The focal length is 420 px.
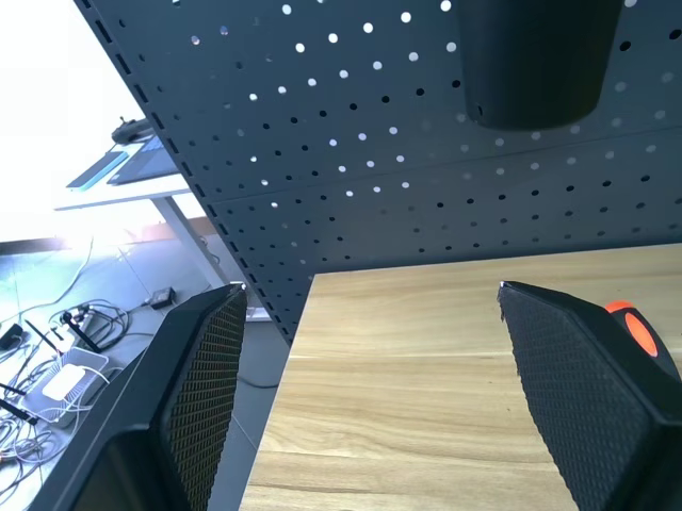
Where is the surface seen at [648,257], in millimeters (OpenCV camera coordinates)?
(234, 0, 318)

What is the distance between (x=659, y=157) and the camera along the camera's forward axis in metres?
0.283

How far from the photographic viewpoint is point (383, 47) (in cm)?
26.5

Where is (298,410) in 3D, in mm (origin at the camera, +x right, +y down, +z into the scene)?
(-32, 115, 316)

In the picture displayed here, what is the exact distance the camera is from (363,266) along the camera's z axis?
42.6cm

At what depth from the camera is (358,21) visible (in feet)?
0.848

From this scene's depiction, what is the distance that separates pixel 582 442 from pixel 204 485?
64mm

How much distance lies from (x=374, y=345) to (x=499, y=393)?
0.099 meters

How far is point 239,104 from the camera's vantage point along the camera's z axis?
0.322 m

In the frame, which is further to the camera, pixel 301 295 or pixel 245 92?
pixel 301 295

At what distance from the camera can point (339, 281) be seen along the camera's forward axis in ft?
1.326

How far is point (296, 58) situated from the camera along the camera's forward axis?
0.931ft

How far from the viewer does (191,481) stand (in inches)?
2.60

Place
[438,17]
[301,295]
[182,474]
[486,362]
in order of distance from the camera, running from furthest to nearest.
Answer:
[301,295] → [486,362] → [438,17] → [182,474]

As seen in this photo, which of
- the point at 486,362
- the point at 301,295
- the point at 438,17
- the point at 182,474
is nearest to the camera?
the point at 182,474

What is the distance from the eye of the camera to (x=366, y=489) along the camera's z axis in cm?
25.9

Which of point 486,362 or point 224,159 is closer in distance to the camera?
point 486,362

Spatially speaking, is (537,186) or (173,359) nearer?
(173,359)

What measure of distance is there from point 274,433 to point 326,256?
0.181m

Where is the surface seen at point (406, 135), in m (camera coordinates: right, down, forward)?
(0.047, -0.089, 0.307)

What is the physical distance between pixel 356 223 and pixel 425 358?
0.135 metres

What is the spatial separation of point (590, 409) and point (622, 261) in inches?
12.14

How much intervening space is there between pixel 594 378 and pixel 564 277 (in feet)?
0.961
